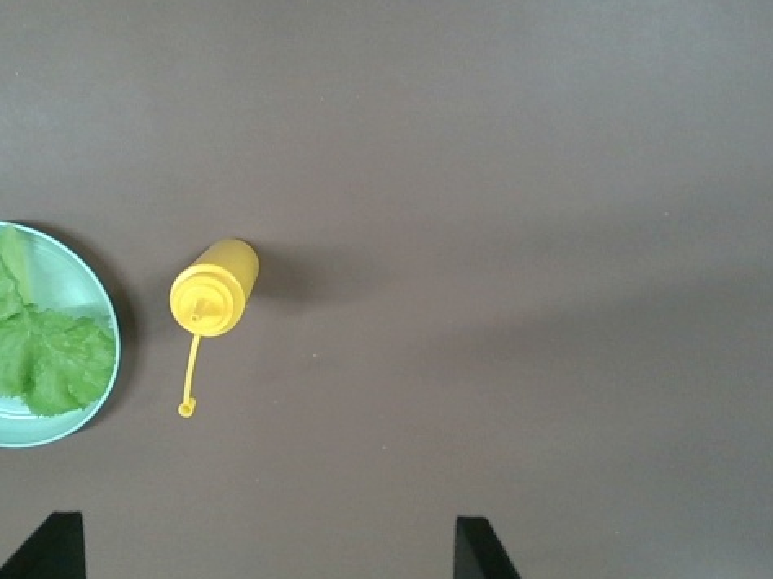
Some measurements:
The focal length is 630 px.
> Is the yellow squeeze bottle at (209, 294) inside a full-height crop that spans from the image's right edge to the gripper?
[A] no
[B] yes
A
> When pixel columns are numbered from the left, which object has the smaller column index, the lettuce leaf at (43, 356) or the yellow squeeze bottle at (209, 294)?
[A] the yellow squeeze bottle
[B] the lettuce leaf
B
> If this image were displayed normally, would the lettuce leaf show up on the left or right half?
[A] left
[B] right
A
